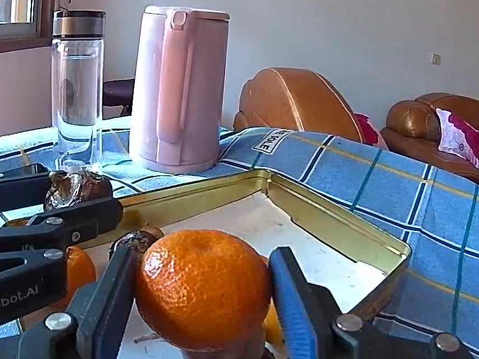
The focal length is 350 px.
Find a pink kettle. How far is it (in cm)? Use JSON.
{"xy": [179, 79], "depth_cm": 38.8}
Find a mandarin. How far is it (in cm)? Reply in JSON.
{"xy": [201, 285], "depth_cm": 9.9}
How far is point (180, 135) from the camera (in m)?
0.425
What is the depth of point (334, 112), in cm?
129.3
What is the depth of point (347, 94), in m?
2.478
